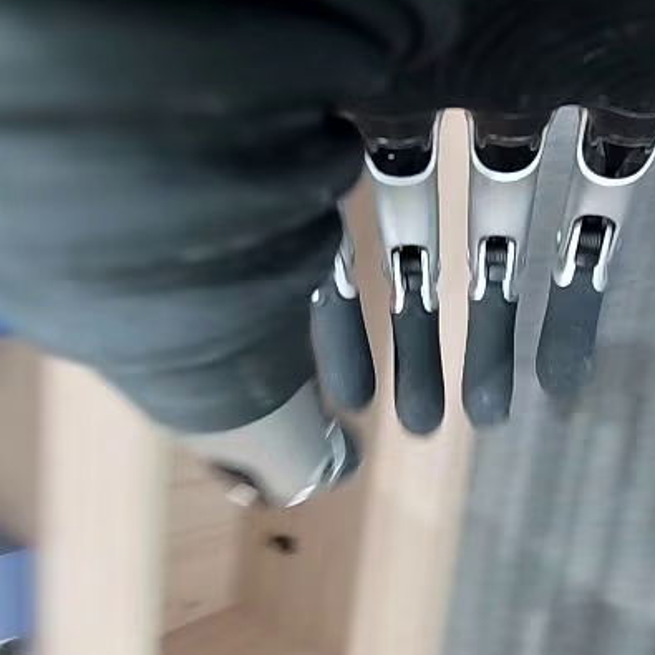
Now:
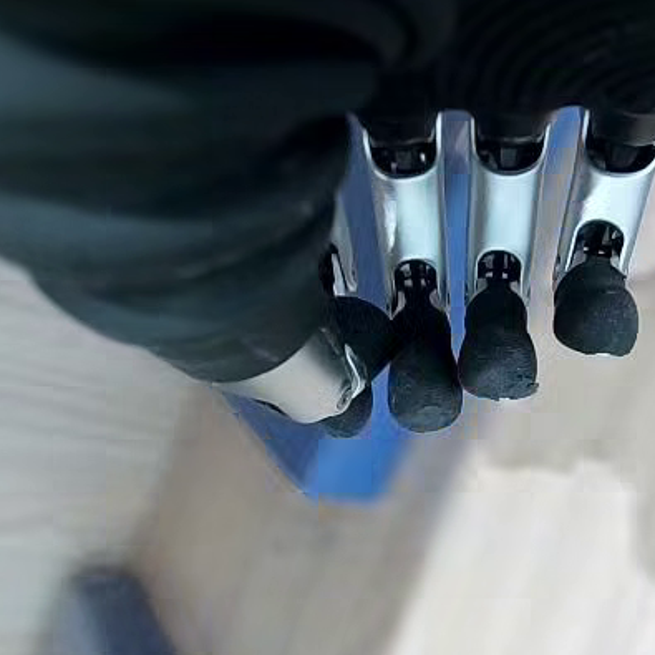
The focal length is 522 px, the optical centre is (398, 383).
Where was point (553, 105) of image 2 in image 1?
on the gripper
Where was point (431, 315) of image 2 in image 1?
on the gripper
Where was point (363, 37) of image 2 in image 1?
on the gripper
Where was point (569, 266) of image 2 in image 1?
on the gripper
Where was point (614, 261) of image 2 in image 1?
on the gripper
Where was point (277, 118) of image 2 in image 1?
on the gripper
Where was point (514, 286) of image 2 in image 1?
on the gripper
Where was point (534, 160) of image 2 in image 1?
on the gripper
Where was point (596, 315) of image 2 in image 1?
moved
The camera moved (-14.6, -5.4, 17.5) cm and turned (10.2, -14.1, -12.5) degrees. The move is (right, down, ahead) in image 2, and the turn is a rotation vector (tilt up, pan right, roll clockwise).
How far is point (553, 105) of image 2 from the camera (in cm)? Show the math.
Match in image 1: it moves with the camera, so can't triangulate
Estimated depth ~ 7.3 cm
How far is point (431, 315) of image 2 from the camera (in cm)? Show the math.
Match in image 1: it moves with the camera, so can't triangulate
Estimated depth ~ 12.7 cm
